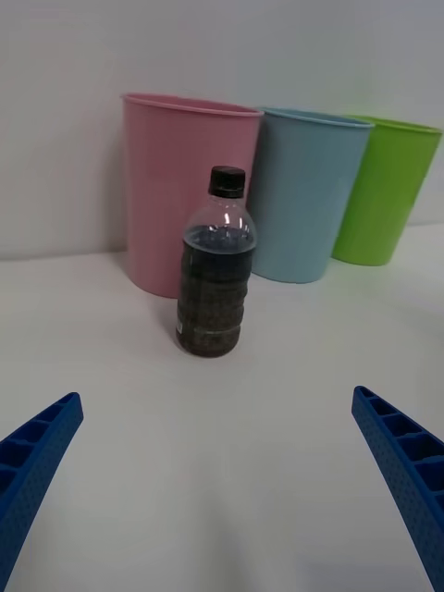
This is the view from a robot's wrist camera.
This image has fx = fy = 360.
Relative to the camera, is the pink bin at x=186, y=191 nearer than the light blue bin at x=309, y=191?
Yes.
What depth does the camera see the lime green bin at x=386, y=191 at? (in mm)
560 mm.
Report the depth value at the surface at x=364, y=363. (in mm)
388 mm.
Give me the range from the camera to the surface at x=258, y=332. (in mm)
422 mm.
how far away is the surface at x=326, y=456 from the camera in this shot
(in mm)
276 mm.
Is the camera closer to the surface at x=114, y=367 than to the surface at x=81, y=90?
Yes.
What's the 3D distance the surface at x=258, y=332 to the surface at x=114, y=367? (in mm)
167 mm.
I'd like to know the distance between the light blue bin at x=309, y=191 and the lime green bin at x=386, y=191. (in mm)
170 mm.
